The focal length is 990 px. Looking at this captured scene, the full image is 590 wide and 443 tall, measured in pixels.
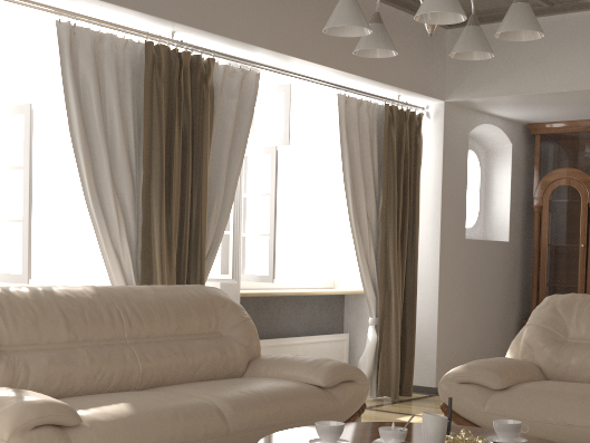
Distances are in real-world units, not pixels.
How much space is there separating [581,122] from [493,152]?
2.61 ft

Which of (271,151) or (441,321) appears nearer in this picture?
(271,151)

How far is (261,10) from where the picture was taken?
603cm

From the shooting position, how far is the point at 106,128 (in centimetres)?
535

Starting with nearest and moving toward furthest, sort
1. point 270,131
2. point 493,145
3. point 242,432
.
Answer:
1. point 242,432
2. point 270,131
3. point 493,145

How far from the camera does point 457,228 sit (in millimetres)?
7954

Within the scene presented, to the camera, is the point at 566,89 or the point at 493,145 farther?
the point at 493,145

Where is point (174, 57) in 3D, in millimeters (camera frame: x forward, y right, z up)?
(5577, -664, 901)

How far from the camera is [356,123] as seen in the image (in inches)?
279

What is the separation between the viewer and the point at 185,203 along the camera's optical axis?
567 cm

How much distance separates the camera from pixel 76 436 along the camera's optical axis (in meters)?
3.39

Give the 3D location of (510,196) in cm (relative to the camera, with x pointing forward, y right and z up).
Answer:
(871, 190, 21)

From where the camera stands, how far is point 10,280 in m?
5.14

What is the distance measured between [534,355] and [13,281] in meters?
2.72

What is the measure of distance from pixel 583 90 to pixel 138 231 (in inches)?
137

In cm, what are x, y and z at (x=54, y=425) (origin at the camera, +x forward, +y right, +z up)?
(338, -83, -70)

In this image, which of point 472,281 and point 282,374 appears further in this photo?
point 472,281

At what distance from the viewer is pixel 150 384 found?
4367 mm

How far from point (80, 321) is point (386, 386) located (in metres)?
3.56

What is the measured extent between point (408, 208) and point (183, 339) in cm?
331

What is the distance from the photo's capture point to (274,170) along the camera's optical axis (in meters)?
6.65

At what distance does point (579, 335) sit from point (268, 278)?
2.33 meters

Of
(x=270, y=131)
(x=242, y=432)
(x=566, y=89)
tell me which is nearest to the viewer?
(x=242, y=432)
